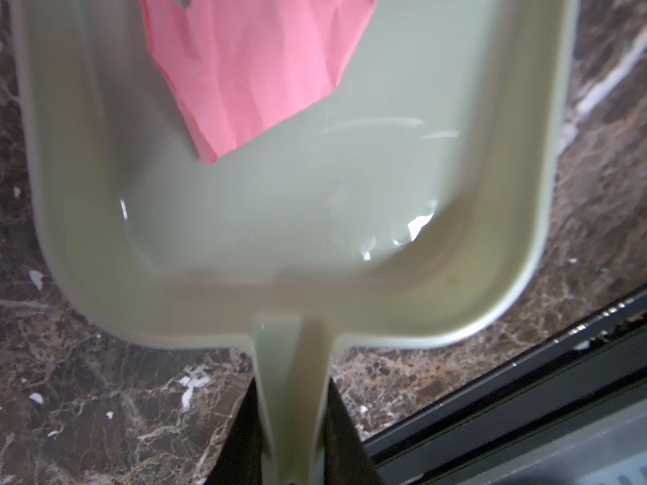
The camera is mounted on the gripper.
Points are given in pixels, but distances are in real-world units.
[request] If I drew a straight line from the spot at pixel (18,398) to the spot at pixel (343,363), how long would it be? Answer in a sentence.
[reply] The real-world distance between the spot at pixel (18,398) and the spot at pixel (343,363) is approximately 16.6 centimeters.
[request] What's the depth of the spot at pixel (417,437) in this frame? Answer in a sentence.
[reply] The spot at pixel (417,437) is at a depth of 15.2 centimeters.
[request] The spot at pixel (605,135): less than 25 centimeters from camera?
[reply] Yes.
